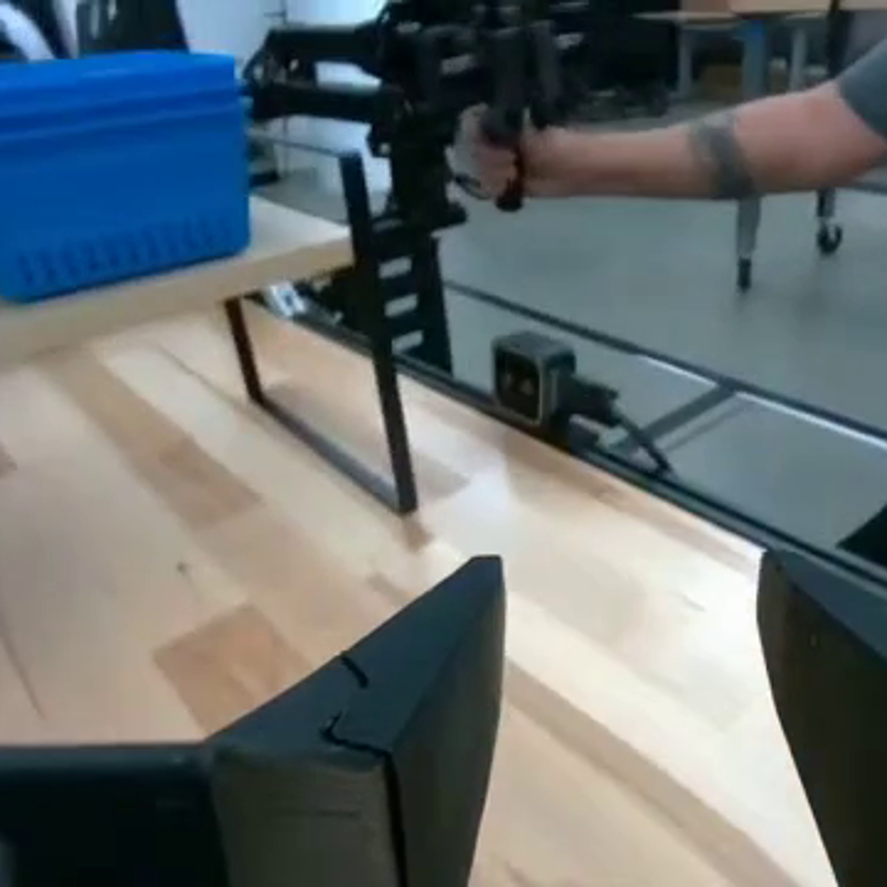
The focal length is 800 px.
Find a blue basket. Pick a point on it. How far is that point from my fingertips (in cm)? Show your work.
Where the fingertips would meet: pixel (630, 590), depth ≈ 11.0 cm
Blue basket: pixel (97, 200), depth ≈ 29.1 cm
Forward = object depth − fingertip depth = 29.1 − 11.0 = 18.1 cm
Right of the fingertips ≈ -17.9 cm
Down from the fingertips ≈ -11.1 cm
Straight-line distance = √(forward² + right² + down²) = √(18.1² + (-17.9)² + (-11.1)²) = 27.8 cm
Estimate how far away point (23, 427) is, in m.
0.541
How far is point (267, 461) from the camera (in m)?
0.482
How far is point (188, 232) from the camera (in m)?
0.317
